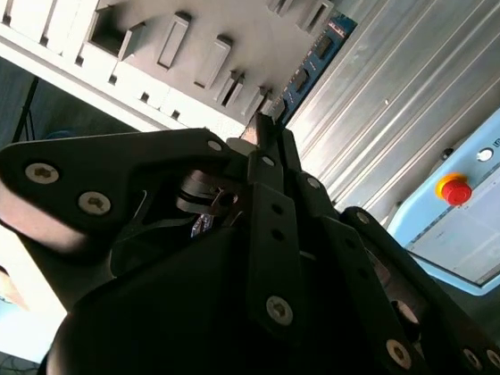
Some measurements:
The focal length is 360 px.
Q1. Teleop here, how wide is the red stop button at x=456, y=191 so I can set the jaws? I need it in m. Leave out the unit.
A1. 0.029

